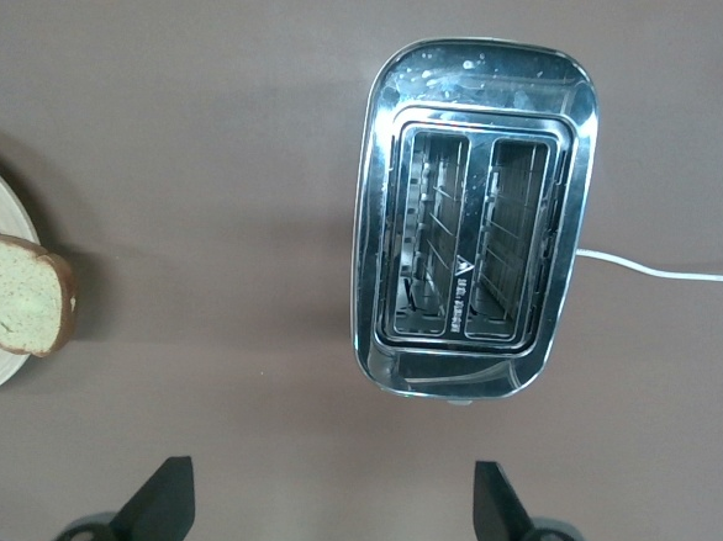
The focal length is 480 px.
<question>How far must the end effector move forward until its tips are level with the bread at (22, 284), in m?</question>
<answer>Close to 0.303 meters.</answer>
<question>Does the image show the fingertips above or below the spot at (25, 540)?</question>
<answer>In the image, the fingertips are above the spot at (25, 540).</answer>
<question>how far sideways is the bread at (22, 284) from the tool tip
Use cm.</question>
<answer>It comes to 32.1 centimeters left.</answer>
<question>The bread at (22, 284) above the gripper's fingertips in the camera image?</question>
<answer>Yes.</answer>
